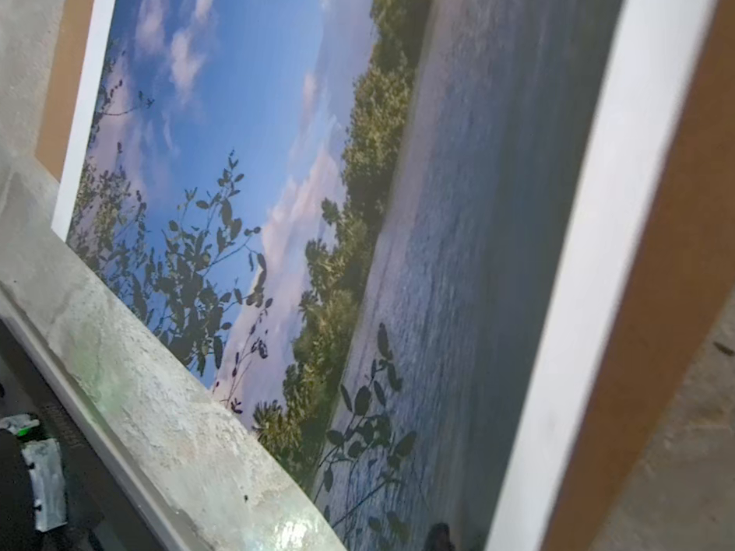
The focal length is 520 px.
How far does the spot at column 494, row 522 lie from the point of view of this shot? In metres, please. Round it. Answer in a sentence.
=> Looking through the camera, the spot at column 494, row 522 is about 0.09 m away.
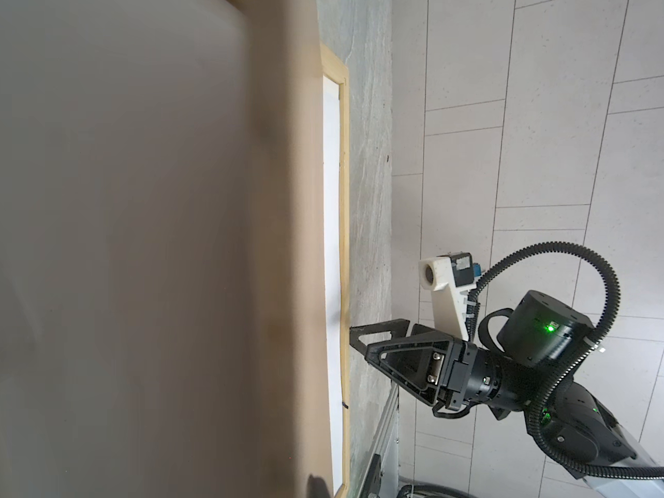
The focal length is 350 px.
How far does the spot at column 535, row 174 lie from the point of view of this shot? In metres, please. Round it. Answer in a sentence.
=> Looking through the camera, the spot at column 535, row 174 is about 0.65 m away.
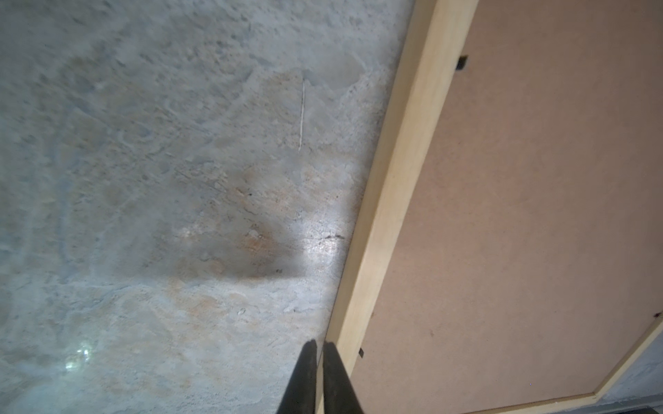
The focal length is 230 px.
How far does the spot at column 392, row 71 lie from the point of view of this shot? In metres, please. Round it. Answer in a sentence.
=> Looking through the camera, the spot at column 392, row 71 is about 0.09 m away.
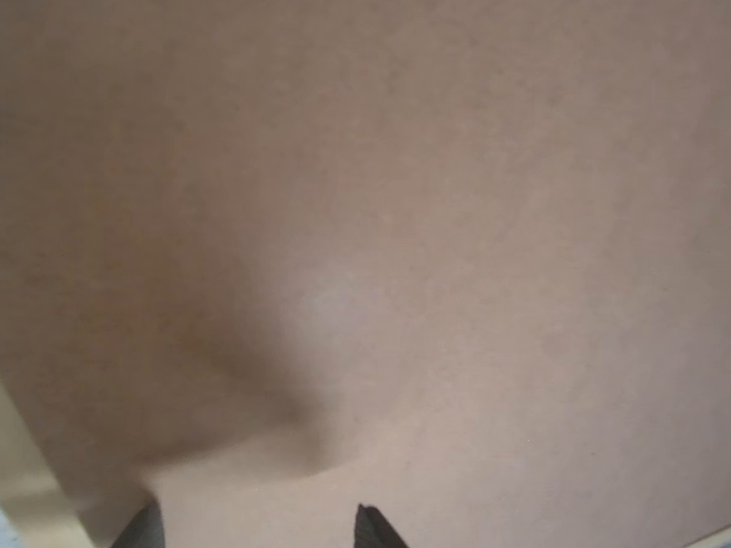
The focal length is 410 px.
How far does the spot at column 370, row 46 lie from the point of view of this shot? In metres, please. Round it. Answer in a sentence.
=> Looking through the camera, the spot at column 370, row 46 is about 0.08 m away.
